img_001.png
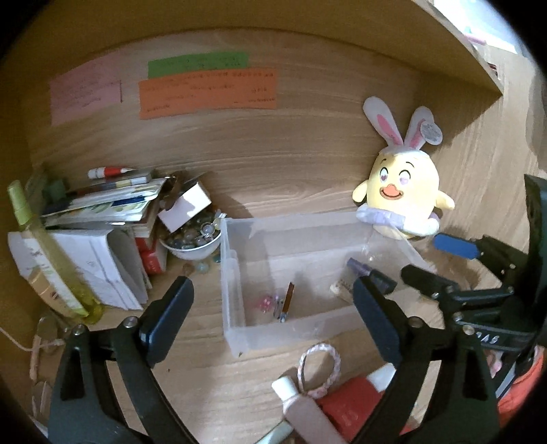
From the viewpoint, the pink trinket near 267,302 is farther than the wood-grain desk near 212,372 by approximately 3.3 in.
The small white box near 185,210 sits 10.5 in from the camera.
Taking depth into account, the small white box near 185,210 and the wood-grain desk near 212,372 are 8.2 in apart.
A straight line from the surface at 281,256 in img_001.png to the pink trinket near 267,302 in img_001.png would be 3.5 in long.
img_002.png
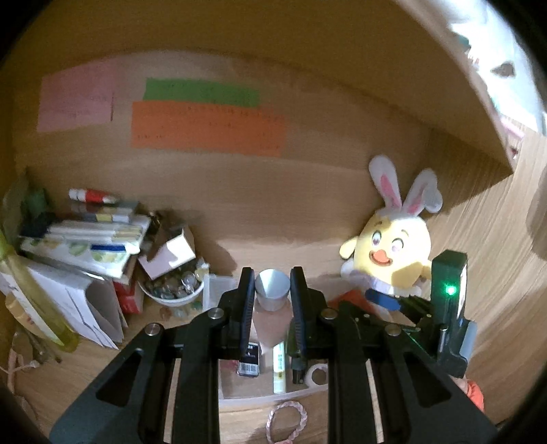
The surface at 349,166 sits 13.1 in from the camera.
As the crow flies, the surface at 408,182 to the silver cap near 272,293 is 16.9 in.
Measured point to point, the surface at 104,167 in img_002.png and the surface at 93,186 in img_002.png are 1.5 in apart.
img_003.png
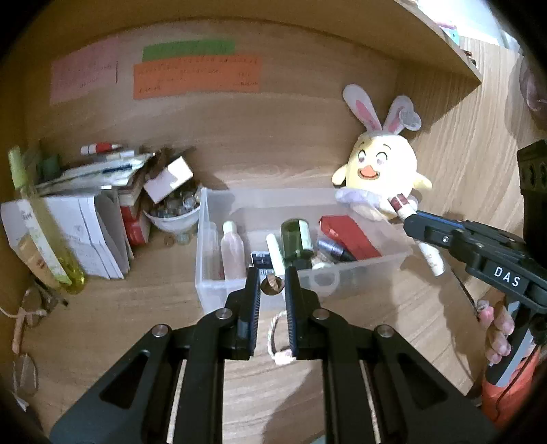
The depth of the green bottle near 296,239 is 10.7 in.
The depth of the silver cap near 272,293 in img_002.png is 4.3 in.
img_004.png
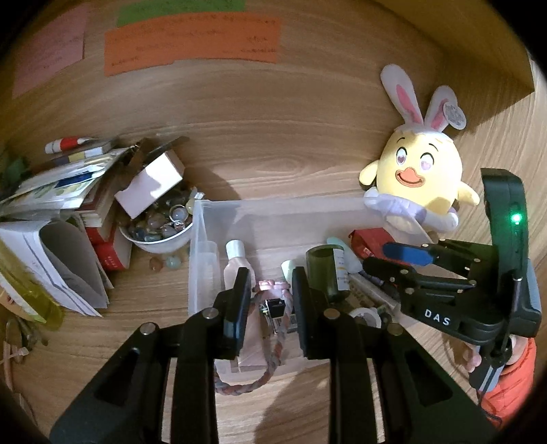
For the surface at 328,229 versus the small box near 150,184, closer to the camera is the small box near 150,184.
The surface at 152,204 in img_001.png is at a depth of 9.9 in.
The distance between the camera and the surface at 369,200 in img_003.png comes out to 13.0 in.
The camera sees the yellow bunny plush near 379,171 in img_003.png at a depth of 13.1 in.
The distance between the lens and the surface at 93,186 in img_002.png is 8.6 in.
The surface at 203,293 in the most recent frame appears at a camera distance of 5.9 in.
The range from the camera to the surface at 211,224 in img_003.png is 12.3 in.
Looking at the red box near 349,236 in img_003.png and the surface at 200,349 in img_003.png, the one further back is the red box near 349,236 in img_003.png.
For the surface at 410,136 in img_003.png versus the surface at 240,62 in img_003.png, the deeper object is the surface at 410,136 in img_003.png.
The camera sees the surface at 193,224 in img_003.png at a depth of 12.4 in.
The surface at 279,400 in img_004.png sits 5.3 in from the camera.
